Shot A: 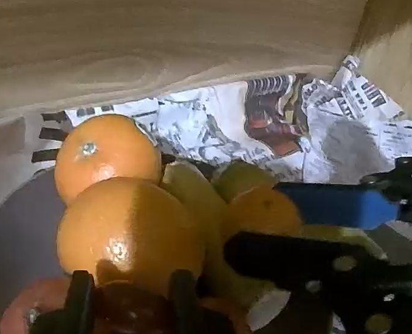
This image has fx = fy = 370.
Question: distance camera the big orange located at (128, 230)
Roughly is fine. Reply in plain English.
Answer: The distance from the camera to the big orange located at (128, 230) comes out to 139mm.

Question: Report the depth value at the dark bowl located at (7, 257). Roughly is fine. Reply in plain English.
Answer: The picture puts the dark bowl located at (7, 257) at a depth of 170mm.

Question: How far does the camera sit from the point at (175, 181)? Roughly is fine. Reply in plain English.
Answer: From the lens, the point at (175, 181) is about 216mm away.

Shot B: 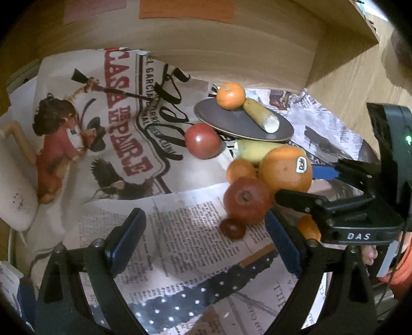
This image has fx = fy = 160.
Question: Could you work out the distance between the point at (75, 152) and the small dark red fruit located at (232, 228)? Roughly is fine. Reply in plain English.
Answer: The estimated distance from the small dark red fruit located at (232, 228) to the point at (75, 152) is 237mm.

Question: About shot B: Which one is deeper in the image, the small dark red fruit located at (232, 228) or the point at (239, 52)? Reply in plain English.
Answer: Of the point at (239, 52) and the small dark red fruit located at (232, 228), the one farther from the camera is the point at (239, 52).

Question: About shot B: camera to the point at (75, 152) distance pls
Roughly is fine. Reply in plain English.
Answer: The point at (75, 152) appears at a camera distance of 181mm.

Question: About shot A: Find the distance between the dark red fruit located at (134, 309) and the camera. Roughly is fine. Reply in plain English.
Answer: The estimated depth of the dark red fruit located at (134, 309) from the camera is 118mm.

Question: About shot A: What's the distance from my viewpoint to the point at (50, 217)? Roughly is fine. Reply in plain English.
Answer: From where the picture was taken, the point at (50, 217) is about 201mm away.

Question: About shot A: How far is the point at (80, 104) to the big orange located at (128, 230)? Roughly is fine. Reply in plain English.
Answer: The vector from the point at (80, 104) to the big orange located at (128, 230) has a length of 159mm.

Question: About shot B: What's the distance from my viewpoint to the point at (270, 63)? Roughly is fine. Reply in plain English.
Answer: The point at (270, 63) has a depth from the camera of 350mm.

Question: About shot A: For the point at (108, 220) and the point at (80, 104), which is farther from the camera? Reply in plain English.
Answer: Comparing the point at (80, 104) and the point at (108, 220), the more distant object is the point at (80, 104).

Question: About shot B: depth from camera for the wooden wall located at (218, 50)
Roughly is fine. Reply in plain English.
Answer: The range from the camera to the wooden wall located at (218, 50) is 299mm.

